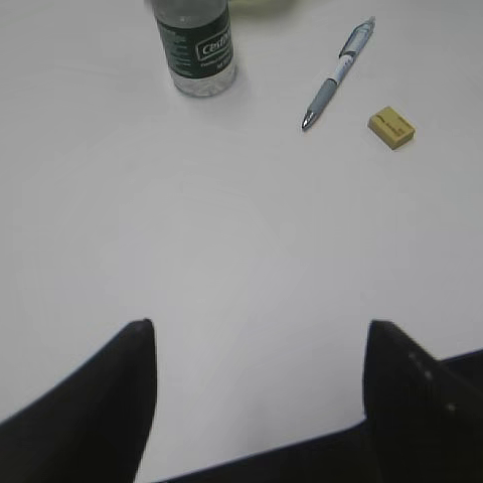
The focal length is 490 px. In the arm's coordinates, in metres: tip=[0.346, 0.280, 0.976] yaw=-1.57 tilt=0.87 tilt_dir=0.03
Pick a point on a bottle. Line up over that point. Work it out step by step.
Bottle: pixel (192, 25)
Spot straight below the gripper: (264, 445)
Error right in the picture ≈ -0.052 m
Error up in the picture ≈ 0.280 m
Picture right, in the arm's axes = (cos(yaw), sin(yaw)) = (cos(-1.57), sin(-1.57)) = (0.001, -1.000)
Picture up, in the arm's axes = (-sin(yaw), cos(yaw)) = (1.000, 0.001)
Move = error right * picture right + error up * picture up = -0.052 * (0.001, -1.000) + 0.280 * (1.000, 0.001) = (0.280, 0.052) m
Goal = tip + move = (0.346, 0.280) + (0.280, 0.052) = (0.626, 0.332) m
Distance to move = sqrt(0.280^2 + 0.052^2) = 0.285 m
Lined up before moving (within 0.02 m)? 0.285 >= 0.02, so no
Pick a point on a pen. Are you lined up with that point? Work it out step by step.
Pen: pixel (362, 32)
Spot straight below the gripper: (264, 445)
Error right in the picture ≈ 0.091 m
Error up in the picture ≈ 0.347 m
Picture right, in the arm's axes = (cos(yaw), sin(yaw)) = (cos(-1.57), sin(-1.57)) = (0.001, -1.000)
Picture up, in the arm's axes = (-sin(yaw), cos(yaw)) = (1.000, 0.001)
Move = error right * picture right + error up * picture up = 0.091 * (0.001, -1.000) + 0.347 * (1.000, 0.001) = (0.347, -0.091) m
Goal = tip + move = (0.346, 0.280) + (0.347, -0.091) = (0.693, 0.189) m
Distance to move = sqrt(0.347^2 + (-0.091)^2) = 0.359 m
Lined up (within 0.02 m)? 0.359 >= 0.02, so no
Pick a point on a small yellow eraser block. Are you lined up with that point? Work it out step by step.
Small yellow eraser block: pixel (386, 123)
Spot straight below the gripper: (264, 445)
Error right in the picture ≈ 0.100 m
Error up in the picture ≈ 0.239 m
Picture right, in the arm's axes = (cos(yaw), sin(yaw)) = (cos(-1.57), sin(-1.57)) = (0.001, -1.000)
Picture up, in the arm's axes = (-sin(yaw), cos(yaw)) = (1.000, 0.001)
Move = error right * picture right + error up * picture up = 0.100 * (0.001, -1.000) + 0.239 * (1.000, 0.001) = (0.239, -0.100) m
Goal = tip + move = (0.346, 0.280) + (0.239, -0.100) = (0.585, 0.180) m
Distance to move = sqrt(0.239^2 + (-0.100)^2) = 0.259 m
Lined up (within 0.02 m)? 0.259 >= 0.02, so no
